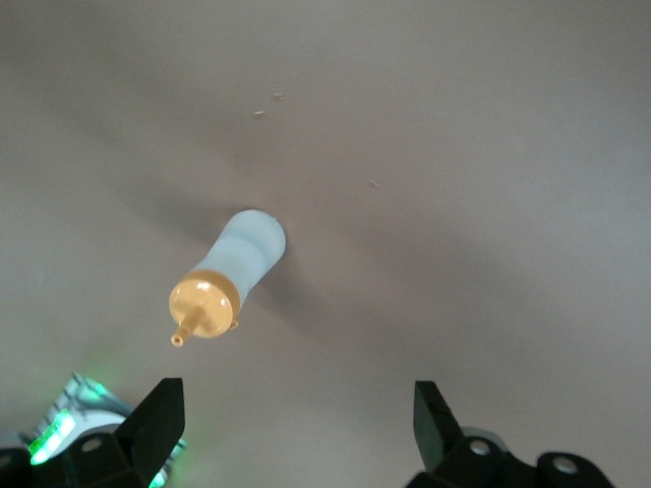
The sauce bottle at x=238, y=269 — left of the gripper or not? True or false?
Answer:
true
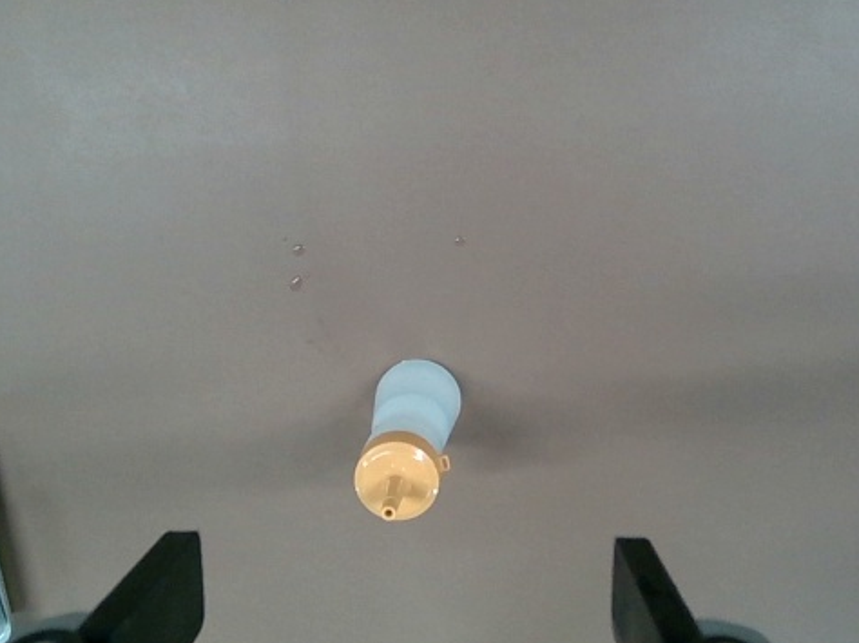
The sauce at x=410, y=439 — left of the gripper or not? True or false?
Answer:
true
